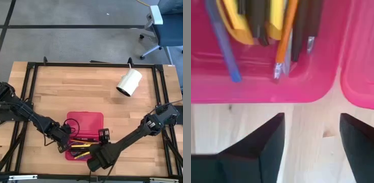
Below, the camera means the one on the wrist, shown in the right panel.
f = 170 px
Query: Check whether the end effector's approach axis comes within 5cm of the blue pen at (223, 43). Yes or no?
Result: No
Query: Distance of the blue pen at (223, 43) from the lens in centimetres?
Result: 12cm
